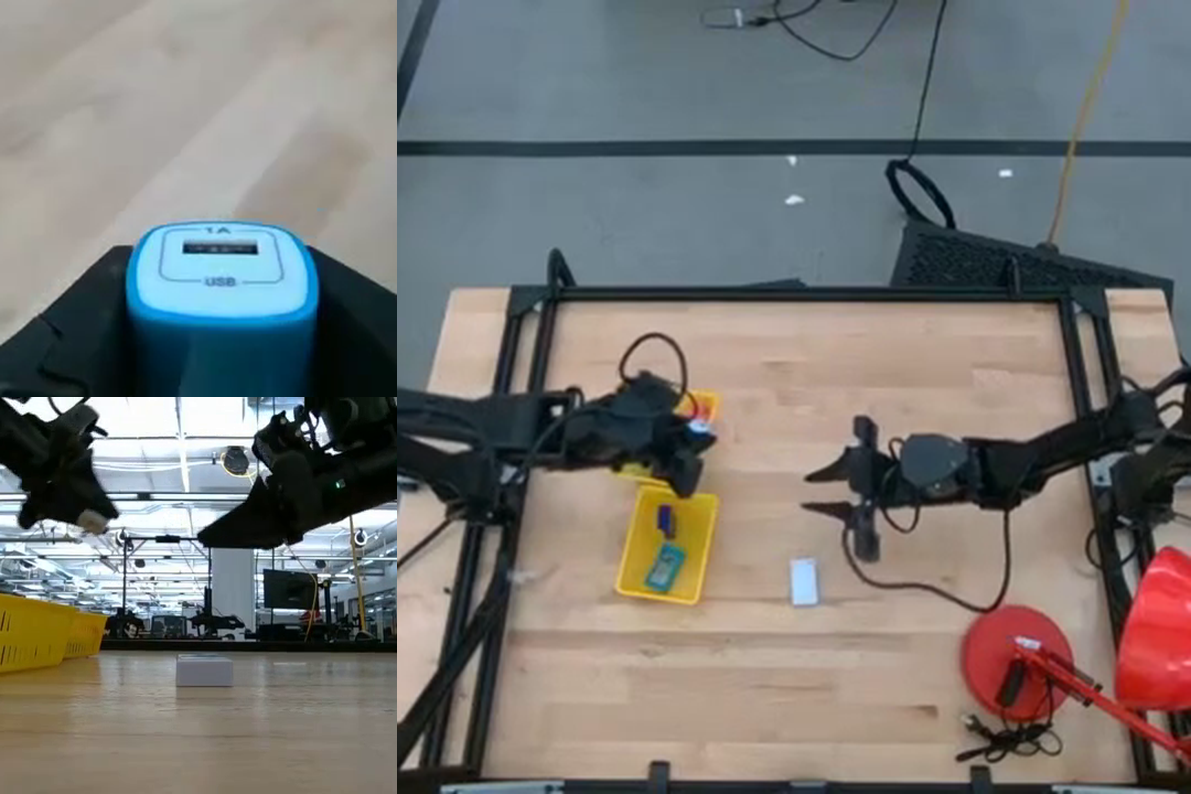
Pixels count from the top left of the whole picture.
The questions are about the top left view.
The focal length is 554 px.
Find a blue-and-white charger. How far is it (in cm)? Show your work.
Location: (220, 318)
Opposite edges: (133, 345), (314, 345)
Apparent size = 314 - 133 = 181 px
Real size: about 2.6 cm
Depth = focal length * real size / apparent size = 554 * 2.6 / 181 = 8.0 cm
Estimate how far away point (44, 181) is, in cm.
29.2
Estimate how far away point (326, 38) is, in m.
0.428
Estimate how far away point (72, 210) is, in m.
0.288
